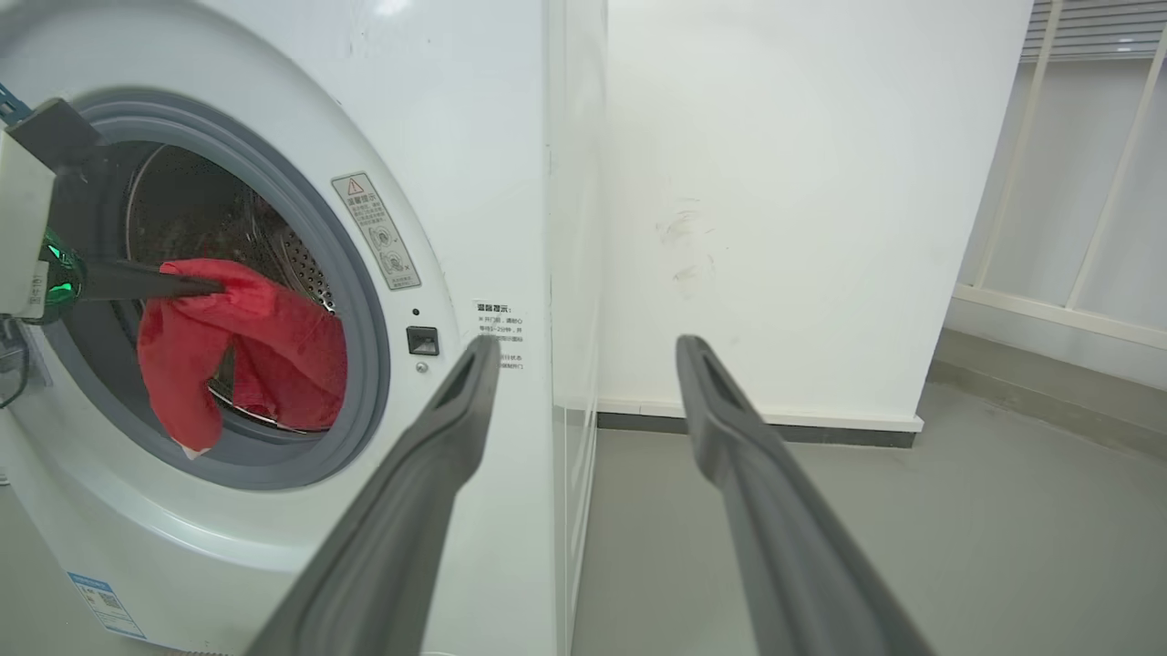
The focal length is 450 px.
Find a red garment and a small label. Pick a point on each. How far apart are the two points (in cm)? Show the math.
Red garment: at (281, 331), depth ≈ 34.8 cm
Small label: at (354, 188), depth ≈ 29.7 cm
Offset in the image plane ≈ 12.7 cm
Depth offset = 34.8 - 29.7 = 5.1 cm
Total distance = √(offset in the image plane² + depth offset²) = √(12.7² + 5.1²) = 13.7 cm
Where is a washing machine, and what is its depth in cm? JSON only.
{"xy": [375, 126], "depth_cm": 26.2}
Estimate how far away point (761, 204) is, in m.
0.848
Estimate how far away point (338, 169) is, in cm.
29.3
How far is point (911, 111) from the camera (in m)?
0.758
